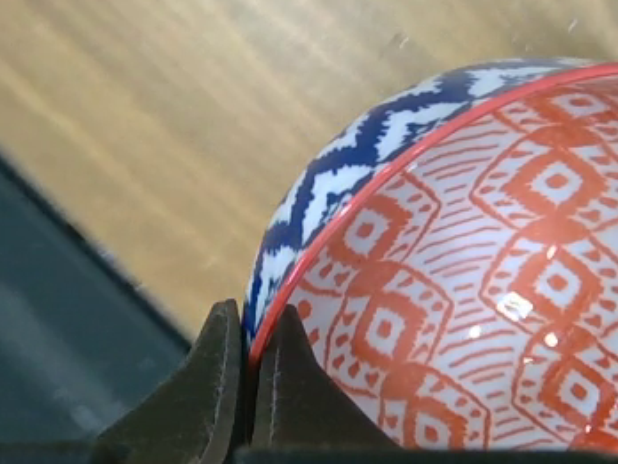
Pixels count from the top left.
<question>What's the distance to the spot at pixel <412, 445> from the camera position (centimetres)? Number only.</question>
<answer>18.4</answer>
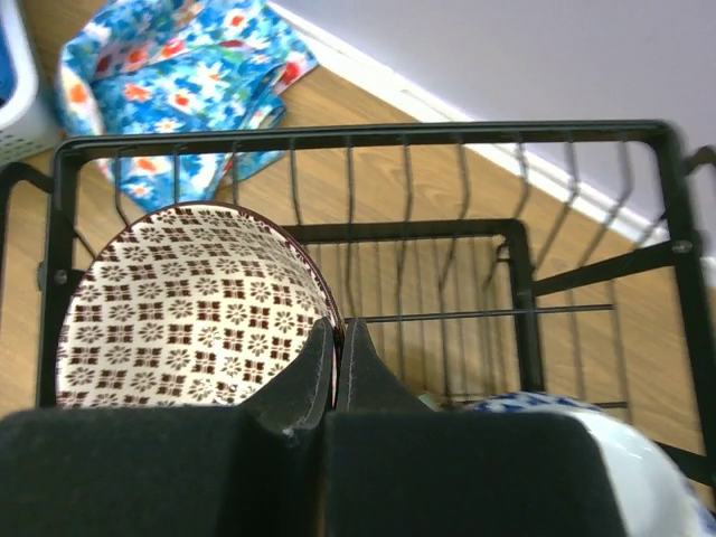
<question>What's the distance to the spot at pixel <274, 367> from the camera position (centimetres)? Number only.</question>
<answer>19.9</answer>
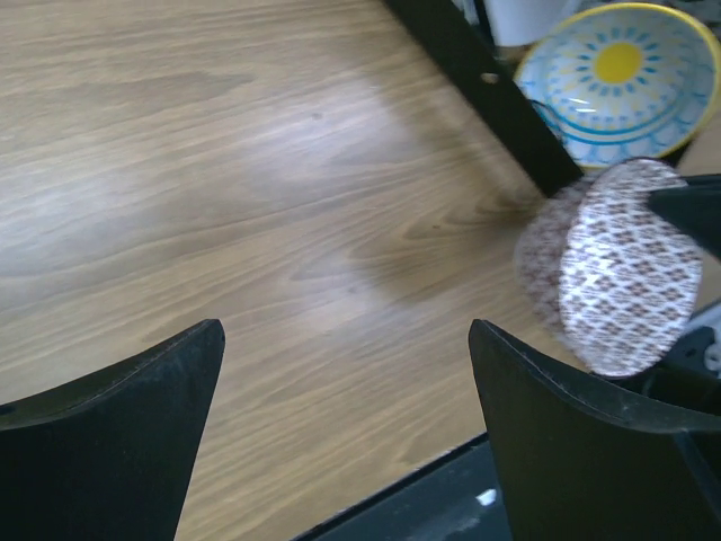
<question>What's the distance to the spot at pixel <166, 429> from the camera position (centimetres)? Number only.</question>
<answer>10.8</answer>
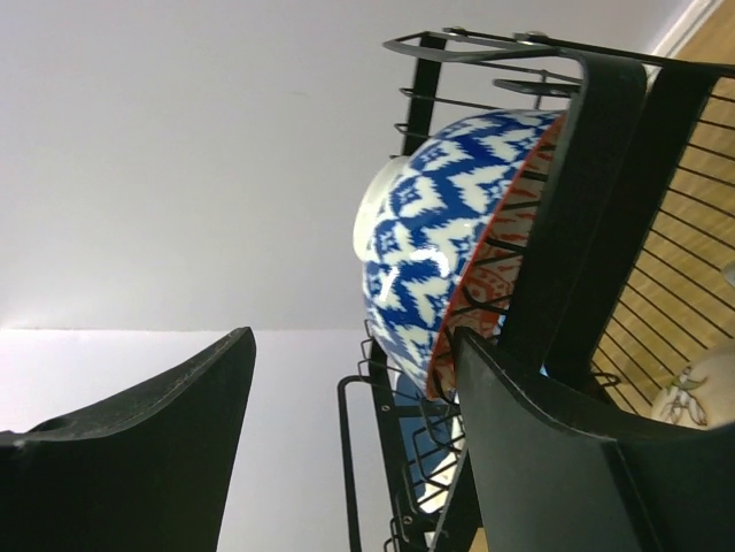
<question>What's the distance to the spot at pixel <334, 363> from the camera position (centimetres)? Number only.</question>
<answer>101.3</answer>
